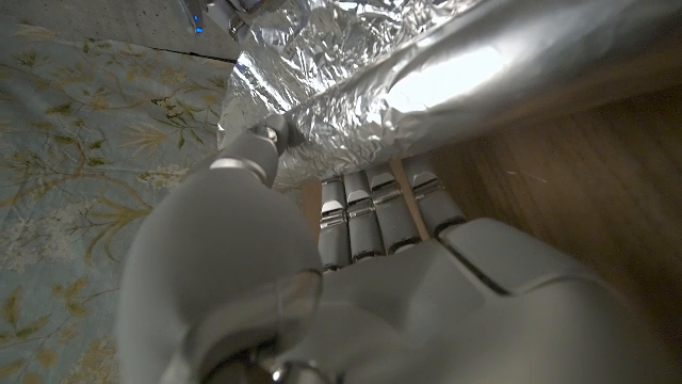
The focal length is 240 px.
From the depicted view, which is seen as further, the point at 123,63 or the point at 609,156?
the point at 123,63

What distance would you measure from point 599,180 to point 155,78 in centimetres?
91.2

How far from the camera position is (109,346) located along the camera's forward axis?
0.362 meters

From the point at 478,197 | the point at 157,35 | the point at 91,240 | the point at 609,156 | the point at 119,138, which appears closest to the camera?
the point at 609,156

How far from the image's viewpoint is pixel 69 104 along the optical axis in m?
0.558

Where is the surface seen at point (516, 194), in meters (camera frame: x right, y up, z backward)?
(0.114, 0.002, -0.150)

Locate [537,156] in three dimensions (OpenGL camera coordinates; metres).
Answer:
(0.120, 0.023, -0.141)

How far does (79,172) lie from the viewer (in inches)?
18.77

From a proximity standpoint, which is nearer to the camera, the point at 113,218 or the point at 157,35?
the point at 113,218

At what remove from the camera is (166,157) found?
1.855 feet

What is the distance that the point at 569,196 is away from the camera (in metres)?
0.126

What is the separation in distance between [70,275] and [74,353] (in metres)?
0.113

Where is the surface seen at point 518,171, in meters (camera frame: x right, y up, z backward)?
(0.115, 0.016, -0.150)

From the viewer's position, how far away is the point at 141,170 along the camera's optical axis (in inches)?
20.68

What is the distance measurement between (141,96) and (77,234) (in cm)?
38.4

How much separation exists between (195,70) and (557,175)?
899 millimetres

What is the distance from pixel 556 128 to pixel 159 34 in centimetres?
109.8

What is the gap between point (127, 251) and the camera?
1.418 feet

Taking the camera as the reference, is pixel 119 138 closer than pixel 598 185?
No

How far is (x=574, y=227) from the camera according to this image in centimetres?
12.4

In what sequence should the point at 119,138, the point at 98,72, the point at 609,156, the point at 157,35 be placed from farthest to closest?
the point at 157,35, the point at 98,72, the point at 119,138, the point at 609,156

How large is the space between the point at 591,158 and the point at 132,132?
2.542 feet

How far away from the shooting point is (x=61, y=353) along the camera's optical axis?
0.340 metres
